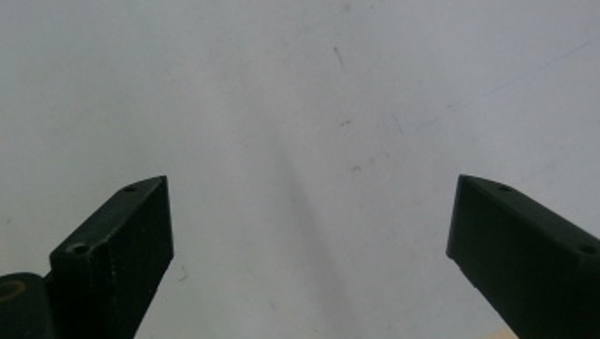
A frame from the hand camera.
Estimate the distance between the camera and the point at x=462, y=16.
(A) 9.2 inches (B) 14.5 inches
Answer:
A
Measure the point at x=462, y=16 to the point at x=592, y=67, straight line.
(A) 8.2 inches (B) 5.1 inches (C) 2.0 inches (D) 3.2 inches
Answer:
D
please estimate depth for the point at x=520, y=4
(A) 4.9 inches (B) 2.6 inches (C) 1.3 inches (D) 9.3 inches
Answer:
D
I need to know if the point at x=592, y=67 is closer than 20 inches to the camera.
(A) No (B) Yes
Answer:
B
